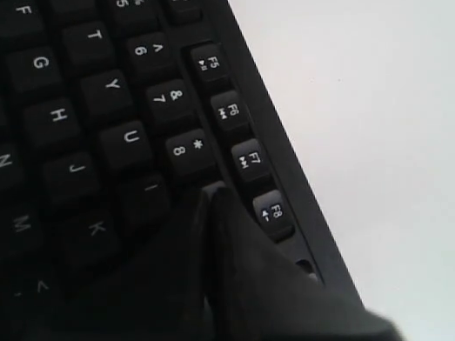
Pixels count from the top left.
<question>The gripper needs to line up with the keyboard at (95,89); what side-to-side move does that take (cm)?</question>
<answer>3.7 cm left</answer>
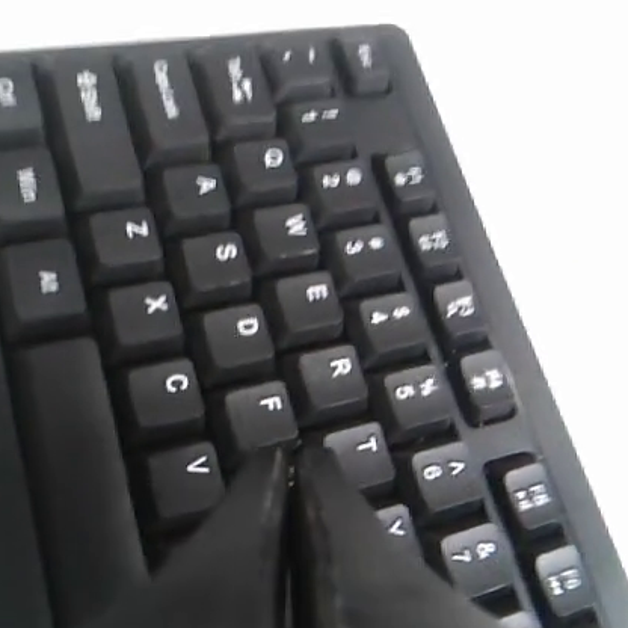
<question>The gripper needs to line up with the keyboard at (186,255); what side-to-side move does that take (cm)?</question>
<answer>2.3 cm left</answer>
